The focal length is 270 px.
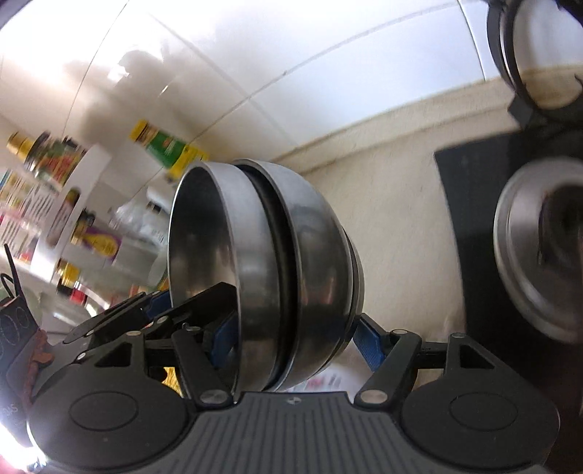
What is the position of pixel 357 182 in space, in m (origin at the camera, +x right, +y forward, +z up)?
(0.093, 0.383, 0.103)

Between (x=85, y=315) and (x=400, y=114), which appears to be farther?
(x=85, y=315)

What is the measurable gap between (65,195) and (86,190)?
1.29 inches

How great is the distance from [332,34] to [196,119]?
0.25 meters

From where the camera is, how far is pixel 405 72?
0.28 meters

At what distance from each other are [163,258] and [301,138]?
0.29 metres

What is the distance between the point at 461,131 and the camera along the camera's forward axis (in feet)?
0.98

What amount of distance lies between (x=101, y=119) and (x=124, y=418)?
541mm

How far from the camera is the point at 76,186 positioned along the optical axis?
0.27 m

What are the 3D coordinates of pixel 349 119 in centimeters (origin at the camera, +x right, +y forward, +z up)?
(8.5, 37.2, 20.2)

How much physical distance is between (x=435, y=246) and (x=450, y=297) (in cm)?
6.1

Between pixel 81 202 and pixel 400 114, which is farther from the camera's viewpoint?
pixel 400 114

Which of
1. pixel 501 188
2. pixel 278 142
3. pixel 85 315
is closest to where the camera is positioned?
pixel 501 188

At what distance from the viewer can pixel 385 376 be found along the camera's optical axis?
0.211 ft

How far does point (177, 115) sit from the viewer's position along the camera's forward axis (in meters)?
0.38

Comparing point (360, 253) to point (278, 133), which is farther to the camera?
point (278, 133)

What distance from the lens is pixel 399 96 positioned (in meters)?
0.32

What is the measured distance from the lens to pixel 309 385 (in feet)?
0.87

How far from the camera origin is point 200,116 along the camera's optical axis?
38.3 cm

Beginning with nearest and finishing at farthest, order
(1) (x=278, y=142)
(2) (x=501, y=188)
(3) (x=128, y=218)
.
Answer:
(2) (x=501, y=188), (3) (x=128, y=218), (1) (x=278, y=142)

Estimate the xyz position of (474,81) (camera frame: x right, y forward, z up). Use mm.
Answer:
(253, 261, 240)

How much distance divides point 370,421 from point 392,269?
26.6 cm

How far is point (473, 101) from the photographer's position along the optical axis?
10.93 inches
